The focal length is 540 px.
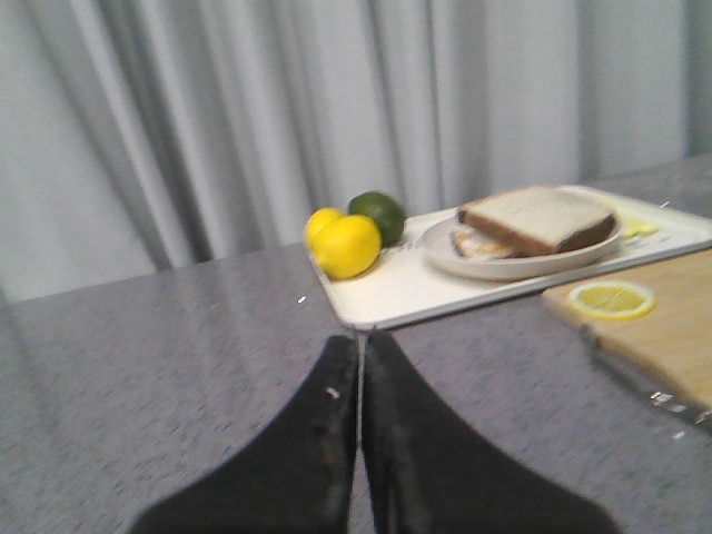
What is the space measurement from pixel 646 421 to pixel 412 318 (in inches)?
7.55

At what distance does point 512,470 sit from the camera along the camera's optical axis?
0.067 meters

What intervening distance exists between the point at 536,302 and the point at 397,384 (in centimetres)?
39.4

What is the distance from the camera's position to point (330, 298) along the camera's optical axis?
0.510m

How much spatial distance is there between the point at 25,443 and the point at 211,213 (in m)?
0.385

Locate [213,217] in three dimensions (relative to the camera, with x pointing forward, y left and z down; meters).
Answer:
(0.733, 0.193, -0.033)

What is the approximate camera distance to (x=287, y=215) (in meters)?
0.746

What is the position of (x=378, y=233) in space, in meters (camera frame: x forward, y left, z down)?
(0.625, -0.025, -0.011)

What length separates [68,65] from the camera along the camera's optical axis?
2.124 feet

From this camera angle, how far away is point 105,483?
338 mm

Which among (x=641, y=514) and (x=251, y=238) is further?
(x=251, y=238)

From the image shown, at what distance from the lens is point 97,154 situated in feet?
2.204

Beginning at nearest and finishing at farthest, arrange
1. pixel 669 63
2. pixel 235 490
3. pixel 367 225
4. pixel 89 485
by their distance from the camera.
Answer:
pixel 235 490, pixel 89 485, pixel 367 225, pixel 669 63

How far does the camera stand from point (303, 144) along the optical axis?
0.755 m

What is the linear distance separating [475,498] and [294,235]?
703mm

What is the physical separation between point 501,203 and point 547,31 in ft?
1.210

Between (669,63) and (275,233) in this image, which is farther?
(669,63)

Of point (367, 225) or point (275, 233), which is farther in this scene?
point (275, 233)

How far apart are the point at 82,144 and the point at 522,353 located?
556mm

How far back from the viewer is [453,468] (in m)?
0.067

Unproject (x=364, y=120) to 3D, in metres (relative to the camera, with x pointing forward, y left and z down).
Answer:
(0.721, -0.010, -0.161)

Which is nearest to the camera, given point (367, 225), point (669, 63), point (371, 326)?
point (371, 326)

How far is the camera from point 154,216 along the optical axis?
2.329 ft
